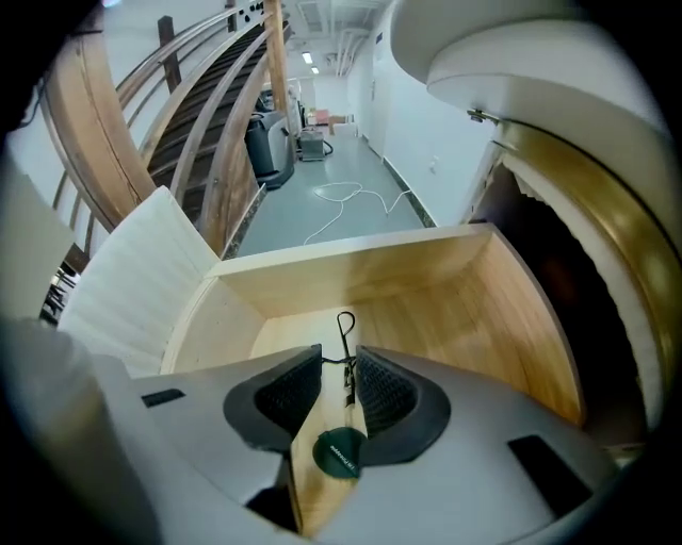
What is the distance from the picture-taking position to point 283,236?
110.3 centimetres

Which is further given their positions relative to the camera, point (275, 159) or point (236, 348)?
point (275, 159)

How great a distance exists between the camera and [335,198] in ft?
4.55

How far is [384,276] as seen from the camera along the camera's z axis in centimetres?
16.5

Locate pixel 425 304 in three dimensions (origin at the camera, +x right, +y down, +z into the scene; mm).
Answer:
(116, 49, 204)

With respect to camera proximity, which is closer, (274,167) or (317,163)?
(274,167)

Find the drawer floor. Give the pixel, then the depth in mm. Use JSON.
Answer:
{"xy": [426, 310], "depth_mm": 201}

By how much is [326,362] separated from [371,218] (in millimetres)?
1185

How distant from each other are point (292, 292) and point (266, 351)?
0.09 meters

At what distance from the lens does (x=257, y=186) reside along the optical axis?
4.158ft

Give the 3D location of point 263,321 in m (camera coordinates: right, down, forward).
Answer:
(-0.101, 0.068, 0.192)

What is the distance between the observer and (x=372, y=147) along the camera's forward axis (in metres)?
2.35

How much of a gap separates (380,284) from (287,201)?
145.2 centimetres

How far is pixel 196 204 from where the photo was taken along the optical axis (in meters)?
0.73

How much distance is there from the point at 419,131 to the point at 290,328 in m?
1.63

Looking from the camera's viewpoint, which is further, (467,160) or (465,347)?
(467,160)

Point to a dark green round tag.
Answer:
(338, 452)

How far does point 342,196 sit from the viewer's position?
55.63 inches

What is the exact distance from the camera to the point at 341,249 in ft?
0.42
